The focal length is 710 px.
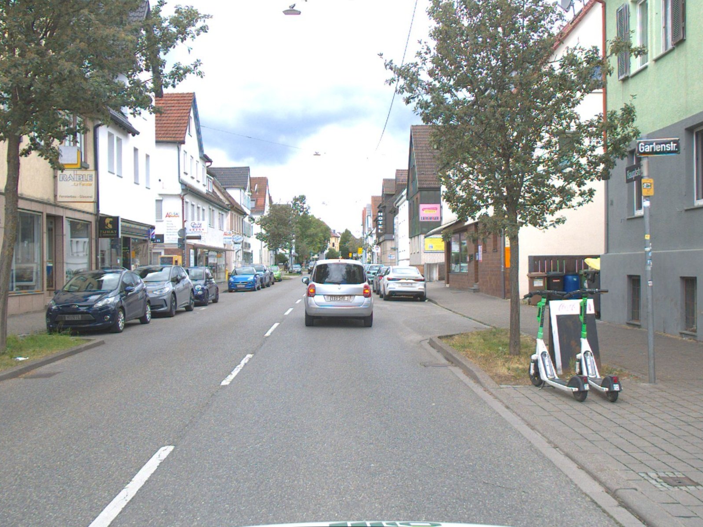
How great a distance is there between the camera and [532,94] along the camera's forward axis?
10.9 metres

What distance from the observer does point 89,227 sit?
2682cm

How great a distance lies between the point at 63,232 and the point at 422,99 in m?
16.4

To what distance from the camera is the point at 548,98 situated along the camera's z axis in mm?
11097

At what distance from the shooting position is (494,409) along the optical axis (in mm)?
7804

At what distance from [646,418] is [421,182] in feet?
159

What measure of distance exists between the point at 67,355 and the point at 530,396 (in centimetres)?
804

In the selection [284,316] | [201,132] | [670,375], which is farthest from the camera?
[201,132]

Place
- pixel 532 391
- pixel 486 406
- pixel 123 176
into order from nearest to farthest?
pixel 486 406 < pixel 532 391 < pixel 123 176

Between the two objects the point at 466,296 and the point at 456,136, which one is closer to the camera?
the point at 456,136

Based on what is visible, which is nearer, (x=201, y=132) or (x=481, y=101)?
(x=481, y=101)

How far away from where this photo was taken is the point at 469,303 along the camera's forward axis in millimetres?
27156

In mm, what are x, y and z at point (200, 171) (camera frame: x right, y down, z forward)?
(-10406, -6029, 48710)

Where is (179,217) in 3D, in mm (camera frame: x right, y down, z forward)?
(-10351, -2631, 42759)

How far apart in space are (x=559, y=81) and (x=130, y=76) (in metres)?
6.86

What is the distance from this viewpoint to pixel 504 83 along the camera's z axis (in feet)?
37.4

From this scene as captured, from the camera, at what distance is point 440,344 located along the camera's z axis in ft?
43.2

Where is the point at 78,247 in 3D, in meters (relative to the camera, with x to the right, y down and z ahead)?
(-10.35, -0.59, 26.90)

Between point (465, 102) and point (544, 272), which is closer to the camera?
point (465, 102)

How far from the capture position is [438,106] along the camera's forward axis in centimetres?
1173

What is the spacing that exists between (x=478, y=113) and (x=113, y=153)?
21.1 metres

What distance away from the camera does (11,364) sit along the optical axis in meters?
11.0

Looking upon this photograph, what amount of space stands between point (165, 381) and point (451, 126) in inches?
248
